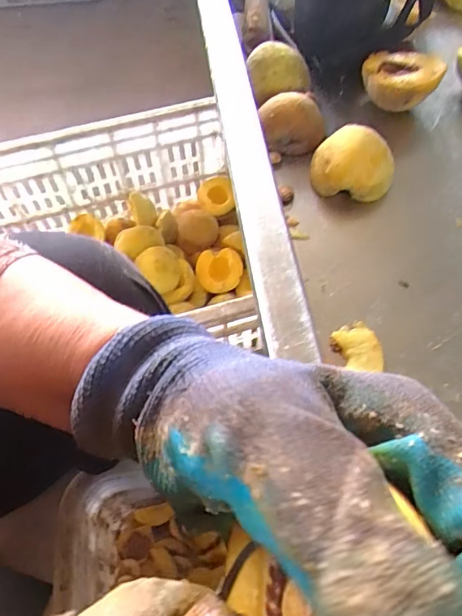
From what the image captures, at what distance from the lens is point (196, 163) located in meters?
0.74

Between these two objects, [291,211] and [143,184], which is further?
[143,184]

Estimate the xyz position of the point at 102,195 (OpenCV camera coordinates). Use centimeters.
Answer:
(-19.8, -17.3, 72.4)

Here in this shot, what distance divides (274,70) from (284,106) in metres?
0.04

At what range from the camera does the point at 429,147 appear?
0.41m

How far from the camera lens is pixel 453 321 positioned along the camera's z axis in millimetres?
307

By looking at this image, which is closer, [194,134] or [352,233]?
[352,233]

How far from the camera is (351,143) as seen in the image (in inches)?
13.88

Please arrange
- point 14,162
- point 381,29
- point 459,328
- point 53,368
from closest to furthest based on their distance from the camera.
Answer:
1. point 53,368
2. point 459,328
3. point 381,29
4. point 14,162

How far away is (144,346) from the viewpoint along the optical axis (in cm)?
15.8

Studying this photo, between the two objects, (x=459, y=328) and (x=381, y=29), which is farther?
(x=381, y=29)

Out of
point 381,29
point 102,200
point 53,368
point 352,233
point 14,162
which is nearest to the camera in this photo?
point 53,368

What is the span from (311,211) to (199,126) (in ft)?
1.25

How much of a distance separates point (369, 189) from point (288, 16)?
0.26 metres

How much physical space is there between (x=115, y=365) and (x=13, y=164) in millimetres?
589

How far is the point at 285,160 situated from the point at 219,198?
36.0 centimetres

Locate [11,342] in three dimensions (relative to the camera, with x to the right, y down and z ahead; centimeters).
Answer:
(-8.3, 1.3, 17.7)

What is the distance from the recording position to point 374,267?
333 mm

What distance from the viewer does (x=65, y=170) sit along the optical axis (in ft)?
2.19

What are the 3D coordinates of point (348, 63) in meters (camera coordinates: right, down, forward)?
(0.115, -0.238, 0.458)

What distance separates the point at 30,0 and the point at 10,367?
5.594 ft

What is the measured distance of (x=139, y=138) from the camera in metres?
0.66

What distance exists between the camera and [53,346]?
170 millimetres
